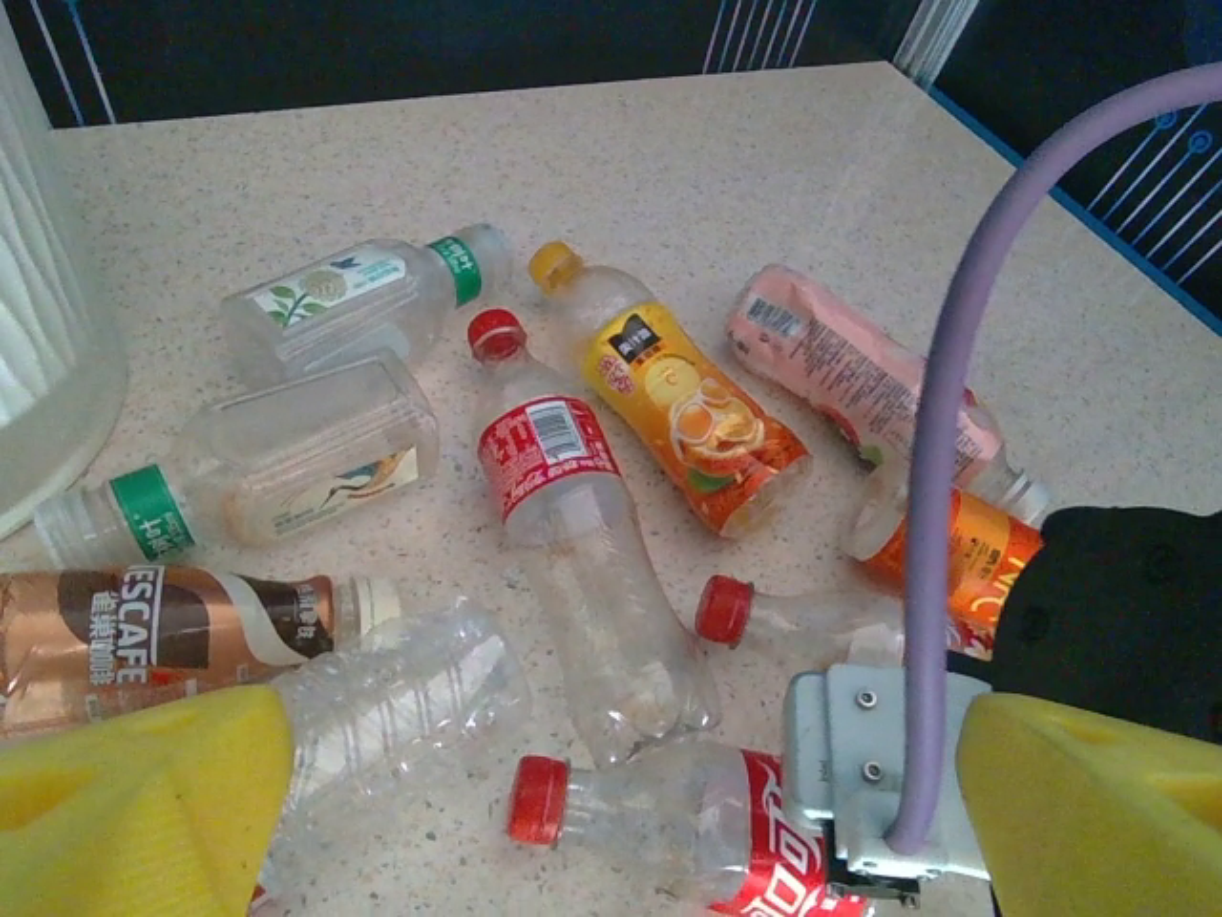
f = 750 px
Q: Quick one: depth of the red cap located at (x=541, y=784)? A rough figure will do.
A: 28 cm.
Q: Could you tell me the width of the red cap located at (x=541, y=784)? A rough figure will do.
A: 2 cm.
